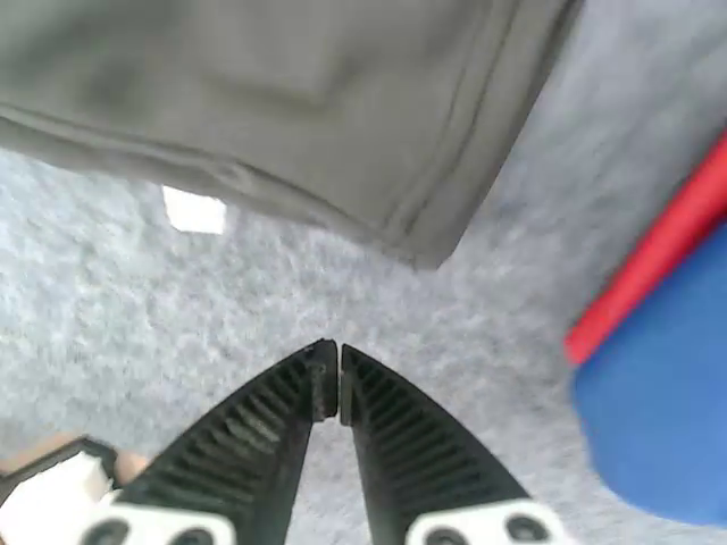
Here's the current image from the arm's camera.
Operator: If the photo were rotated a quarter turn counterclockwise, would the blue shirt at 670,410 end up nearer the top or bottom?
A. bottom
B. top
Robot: B
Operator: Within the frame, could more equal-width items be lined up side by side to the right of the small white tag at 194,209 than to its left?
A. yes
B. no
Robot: A
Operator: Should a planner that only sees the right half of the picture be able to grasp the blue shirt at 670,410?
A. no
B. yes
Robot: B
